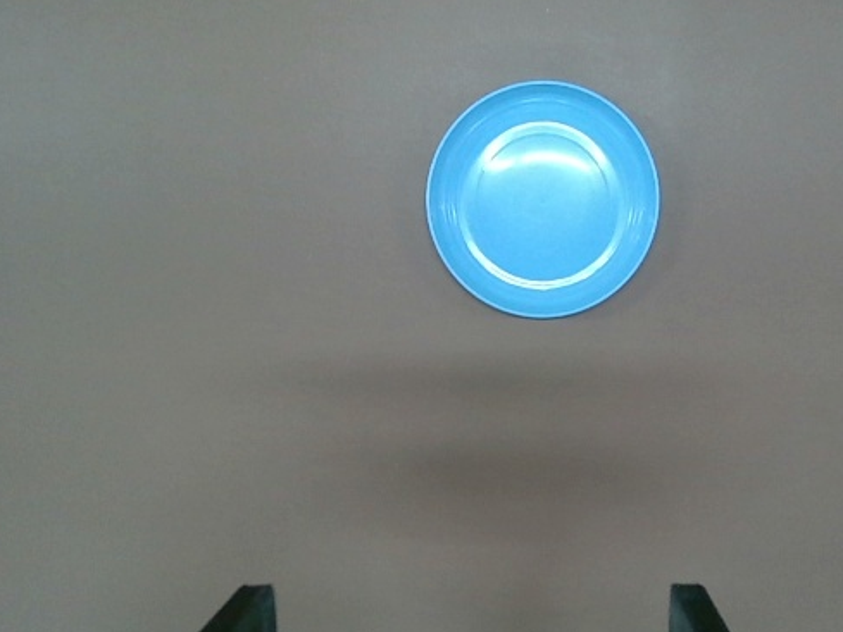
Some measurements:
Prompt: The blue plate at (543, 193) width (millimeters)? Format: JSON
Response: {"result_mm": 196}

